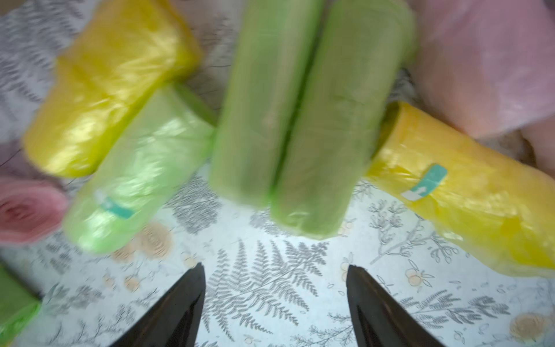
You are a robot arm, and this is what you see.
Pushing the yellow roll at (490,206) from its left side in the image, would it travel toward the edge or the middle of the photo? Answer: The edge.
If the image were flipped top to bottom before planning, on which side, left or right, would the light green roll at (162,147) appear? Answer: Left.
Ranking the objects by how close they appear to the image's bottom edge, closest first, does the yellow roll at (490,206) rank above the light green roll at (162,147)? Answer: Yes.
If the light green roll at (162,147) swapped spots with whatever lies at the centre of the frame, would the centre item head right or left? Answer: Left.
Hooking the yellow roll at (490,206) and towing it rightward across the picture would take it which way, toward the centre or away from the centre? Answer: Away from the centre.
